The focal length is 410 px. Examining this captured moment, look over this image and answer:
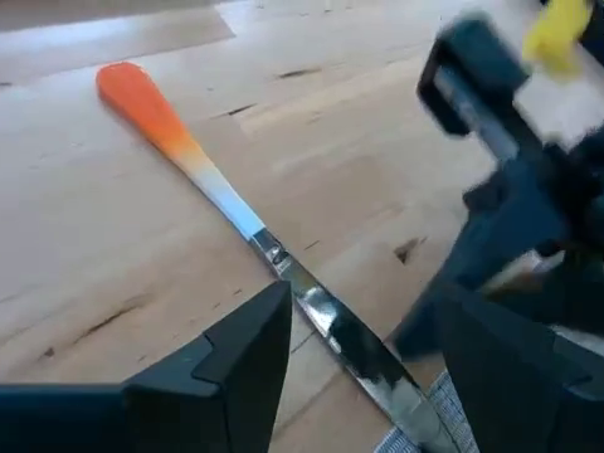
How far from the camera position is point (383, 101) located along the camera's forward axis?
246mm

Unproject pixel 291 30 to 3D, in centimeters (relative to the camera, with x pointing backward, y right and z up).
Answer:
(-24.6, -0.6, 11.8)

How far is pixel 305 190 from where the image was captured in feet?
0.635

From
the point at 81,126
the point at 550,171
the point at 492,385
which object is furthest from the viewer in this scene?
the point at 81,126

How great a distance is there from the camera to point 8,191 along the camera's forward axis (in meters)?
0.149

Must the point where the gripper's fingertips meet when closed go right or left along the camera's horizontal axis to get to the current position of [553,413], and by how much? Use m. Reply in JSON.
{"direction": "right", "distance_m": 0.020}

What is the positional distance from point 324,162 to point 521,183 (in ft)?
0.312

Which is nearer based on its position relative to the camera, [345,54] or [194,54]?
[194,54]

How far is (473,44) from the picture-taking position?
149mm

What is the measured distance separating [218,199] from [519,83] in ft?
0.416

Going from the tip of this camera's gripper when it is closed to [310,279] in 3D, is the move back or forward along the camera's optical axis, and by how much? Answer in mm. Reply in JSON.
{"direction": "forward", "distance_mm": 64}

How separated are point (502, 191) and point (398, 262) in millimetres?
61

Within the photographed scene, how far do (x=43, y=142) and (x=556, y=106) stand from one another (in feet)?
1.165

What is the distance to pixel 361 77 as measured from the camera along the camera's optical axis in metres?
0.249

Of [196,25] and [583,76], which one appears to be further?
[583,76]

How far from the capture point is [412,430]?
15.6 centimetres

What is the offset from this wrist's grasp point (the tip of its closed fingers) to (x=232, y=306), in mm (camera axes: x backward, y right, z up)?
(-48, -43, -10)

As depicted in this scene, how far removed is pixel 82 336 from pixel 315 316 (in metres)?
0.083

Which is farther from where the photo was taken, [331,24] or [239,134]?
[331,24]

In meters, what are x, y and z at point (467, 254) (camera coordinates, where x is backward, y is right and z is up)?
(-0.153, 0.064, -0.011)

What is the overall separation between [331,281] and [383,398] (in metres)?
0.051

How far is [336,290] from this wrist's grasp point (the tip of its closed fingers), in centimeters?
6.6

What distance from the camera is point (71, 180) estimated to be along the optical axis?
0.518 ft

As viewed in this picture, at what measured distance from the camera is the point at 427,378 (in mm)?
169

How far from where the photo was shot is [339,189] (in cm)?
20.2

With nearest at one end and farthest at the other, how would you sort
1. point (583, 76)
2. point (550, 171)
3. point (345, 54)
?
point (550, 171) → point (345, 54) → point (583, 76)

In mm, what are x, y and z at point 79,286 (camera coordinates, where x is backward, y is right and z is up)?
(-142, -75, -20)
